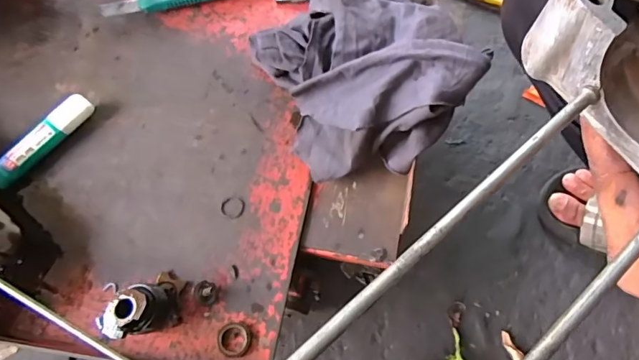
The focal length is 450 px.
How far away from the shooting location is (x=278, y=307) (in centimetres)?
39.4

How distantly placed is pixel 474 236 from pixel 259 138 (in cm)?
30.4

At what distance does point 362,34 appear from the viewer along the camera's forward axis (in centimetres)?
43.2

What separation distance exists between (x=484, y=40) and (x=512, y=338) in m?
0.44

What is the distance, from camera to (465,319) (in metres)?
0.53

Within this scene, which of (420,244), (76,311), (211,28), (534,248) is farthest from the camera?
(534,248)

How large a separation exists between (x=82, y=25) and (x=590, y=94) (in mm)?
511

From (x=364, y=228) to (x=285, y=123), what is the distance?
13.1 centimetres

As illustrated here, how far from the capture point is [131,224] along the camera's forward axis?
42.4 centimetres

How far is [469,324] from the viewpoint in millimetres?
525

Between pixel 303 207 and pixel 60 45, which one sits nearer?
pixel 303 207

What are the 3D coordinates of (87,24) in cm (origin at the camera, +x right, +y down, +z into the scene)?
(-24.2, -16.3, 50.6)

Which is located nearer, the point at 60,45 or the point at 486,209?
the point at 60,45

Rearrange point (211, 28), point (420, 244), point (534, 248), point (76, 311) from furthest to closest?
point (534, 248)
point (211, 28)
point (76, 311)
point (420, 244)

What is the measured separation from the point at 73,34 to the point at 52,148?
13.5 centimetres

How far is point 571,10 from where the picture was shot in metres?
0.14

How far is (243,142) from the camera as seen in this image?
446mm

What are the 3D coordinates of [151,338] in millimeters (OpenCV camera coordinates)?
(-136, 131, 391)

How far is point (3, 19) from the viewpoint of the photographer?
0.52 metres

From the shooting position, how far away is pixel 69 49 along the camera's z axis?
49.9cm

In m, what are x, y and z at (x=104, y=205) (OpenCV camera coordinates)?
(-0.192, 0.023, 0.433)

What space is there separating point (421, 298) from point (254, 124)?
11.34 inches

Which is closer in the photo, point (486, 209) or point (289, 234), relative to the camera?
point (289, 234)
